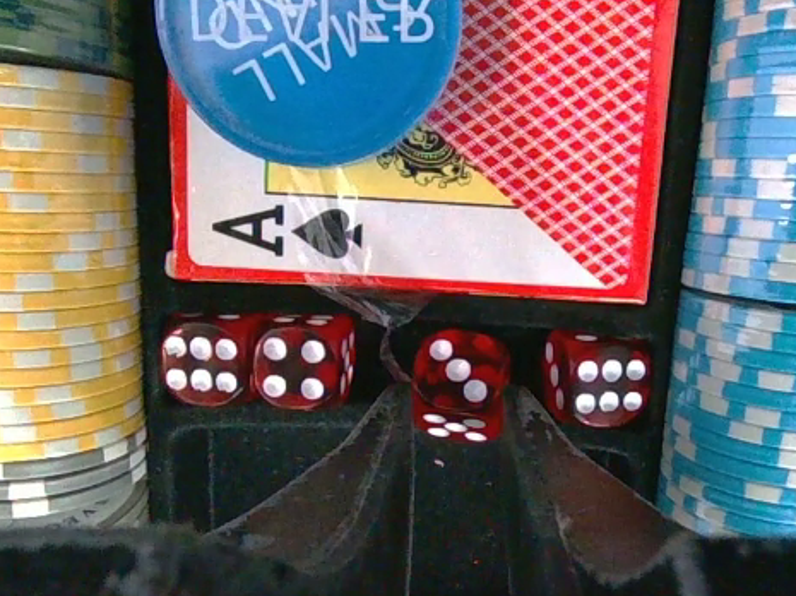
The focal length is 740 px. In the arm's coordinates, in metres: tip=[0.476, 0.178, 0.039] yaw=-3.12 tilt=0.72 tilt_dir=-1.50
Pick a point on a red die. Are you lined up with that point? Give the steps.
Red die: at (598, 369)
Where the gripper would land, going straight down: (458, 404)
Offset right in the image: about 0.027 m
Offset up in the image: about 0.008 m
Image right, in the arm's axes = (cos(yaw), sin(yaw)) = (cos(-3.12), sin(-3.12)) = (-1.000, -0.022)
Image up, in the arm's axes = (-sin(yaw), cos(yaw)) = (0.022, -1.000)
Move = offset right * image right + offset up * image up = 0.027 * (-1.000, -0.022) + 0.008 * (0.022, -1.000) = (-0.027, -0.009) m
New position = tip + move = (0.476, 0.178) + (-0.027, -0.009) = (0.449, 0.169) m
Distance to move = sqrt((-0.027)^2 + (-0.009)^2) = 0.028 m
Lined up (within 0.02 m)? 0.028 >= 0.02, so no
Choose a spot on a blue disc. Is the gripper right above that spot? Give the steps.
Blue disc: at (307, 0)
Where the gripper would land, going straight down: (458, 404)
Offset right in the image: about -0.024 m
Offset up in the image: about 0.074 m
Image right, in the arm's axes = (cos(yaw), sin(yaw)) = (cos(-3.12), sin(-3.12)) = (-1.000, -0.022)
Image up, in the arm's axes = (-sin(yaw), cos(yaw)) = (0.022, -1.000)
Move = offset right * image right + offset up * image up = -0.024 * (-1.000, -0.022) + 0.074 * (0.022, -1.000) = (0.026, -0.073) m
New position = tip + move = (0.476, 0.178) + (0.026, -0.073) = (0.502, 0.105) m
Distance to move = sqrt(0.026^2 + (-0.073)^2) = 0.077 m
Lined up (within 0.02 m)? 0.077 >= 0.02, so no
